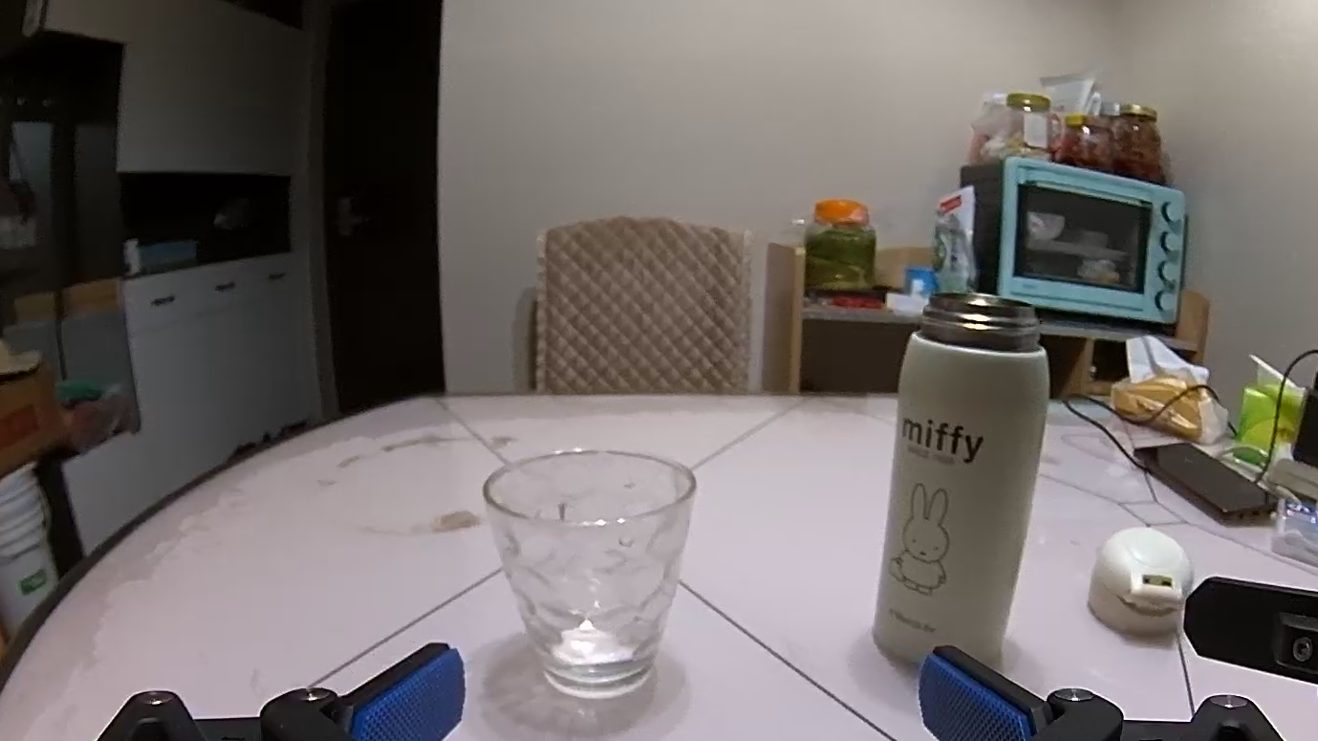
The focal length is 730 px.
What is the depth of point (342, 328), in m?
2.98
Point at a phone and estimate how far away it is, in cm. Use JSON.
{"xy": [1178, 465], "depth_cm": 57.0}
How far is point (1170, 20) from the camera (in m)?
1.10
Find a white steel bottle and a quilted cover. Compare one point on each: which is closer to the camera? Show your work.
White steel bottle: pixel (977, 370), depth ≈ 26.6 cm
Quilted cover: pixel (642, 301), depth ≈ 138.5 cm
Depths: 26.6 < 138.5
Answer: white steel bottle
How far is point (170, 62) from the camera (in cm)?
168.7
